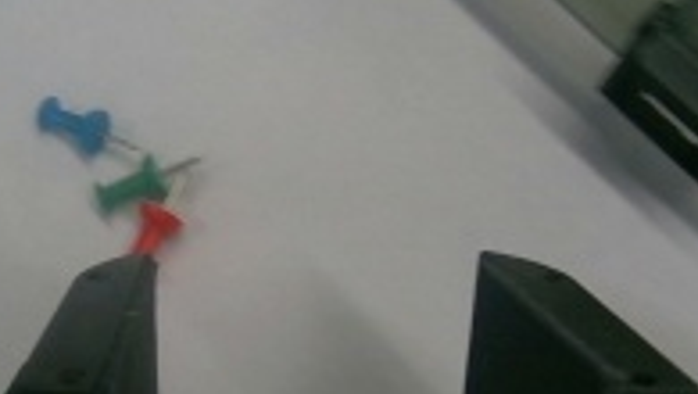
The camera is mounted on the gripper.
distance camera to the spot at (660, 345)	140 mm
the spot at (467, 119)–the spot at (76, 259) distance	79 mm
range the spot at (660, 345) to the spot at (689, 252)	18 mm
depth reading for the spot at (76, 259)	142 mm
